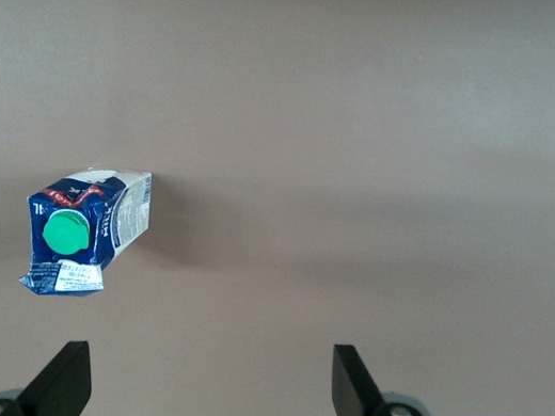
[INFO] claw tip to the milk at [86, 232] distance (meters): 0.179
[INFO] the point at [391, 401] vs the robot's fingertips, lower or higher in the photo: lower
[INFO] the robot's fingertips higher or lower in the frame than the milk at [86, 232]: lower
